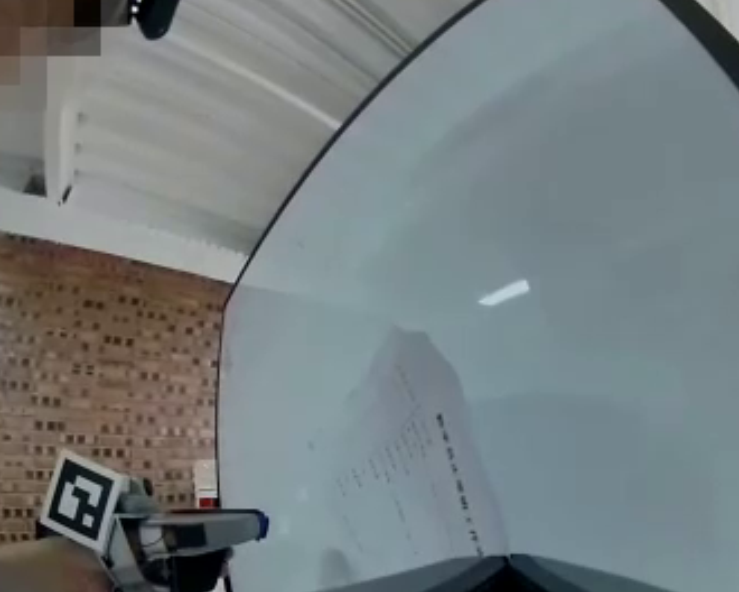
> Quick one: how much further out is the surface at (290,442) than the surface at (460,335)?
around 0.220 meters
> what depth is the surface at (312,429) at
around 0.387 meters
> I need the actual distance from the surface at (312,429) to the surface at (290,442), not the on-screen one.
around 0.079 meters
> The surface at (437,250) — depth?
around 0.268 meters
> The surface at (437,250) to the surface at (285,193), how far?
around 2.122 meters
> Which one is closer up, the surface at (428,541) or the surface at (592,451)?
the surface at (592,451)
